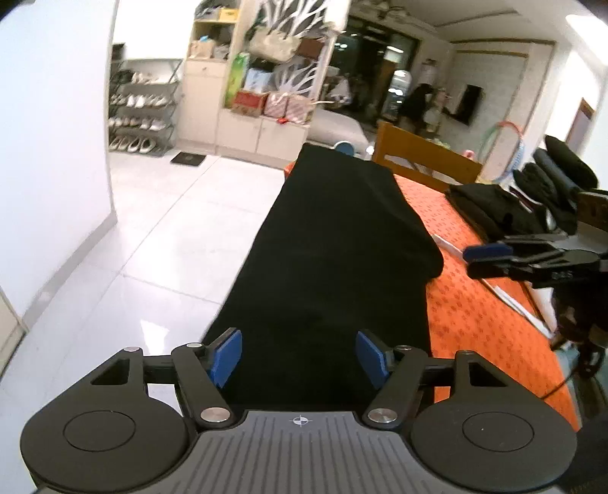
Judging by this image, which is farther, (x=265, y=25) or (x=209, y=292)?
(x=265, y=25)

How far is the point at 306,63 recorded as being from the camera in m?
2.021

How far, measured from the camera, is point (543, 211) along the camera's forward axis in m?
0.535

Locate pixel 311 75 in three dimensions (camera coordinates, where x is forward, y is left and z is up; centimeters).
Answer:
(208.9, -9.2, 161.0)

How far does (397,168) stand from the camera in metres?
0.872

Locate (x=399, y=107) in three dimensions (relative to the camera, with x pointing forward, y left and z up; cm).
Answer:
(466.8, -189.3, 296.1)

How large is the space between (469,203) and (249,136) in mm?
2026

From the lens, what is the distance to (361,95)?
4.639 m

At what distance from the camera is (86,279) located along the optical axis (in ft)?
3.509

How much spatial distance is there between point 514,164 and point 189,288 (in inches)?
124.89

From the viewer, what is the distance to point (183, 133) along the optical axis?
87.82 inches

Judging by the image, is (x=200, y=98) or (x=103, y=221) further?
(x=200, y=98)

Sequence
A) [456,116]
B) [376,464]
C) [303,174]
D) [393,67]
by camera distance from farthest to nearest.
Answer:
[393,67] > [456,116] > [303,174] > [376,464]

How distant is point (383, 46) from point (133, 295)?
545.2 centimetres

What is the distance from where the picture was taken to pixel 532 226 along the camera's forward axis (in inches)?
20.05

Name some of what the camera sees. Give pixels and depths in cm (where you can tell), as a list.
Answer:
- orange tablecloth [479,304]: 38.7 cm
- black cloth [334,258]
- wooden chair [423,160]: 86.1 cm

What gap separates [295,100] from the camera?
2042 millimetres

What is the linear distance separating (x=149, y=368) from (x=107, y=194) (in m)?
1.590
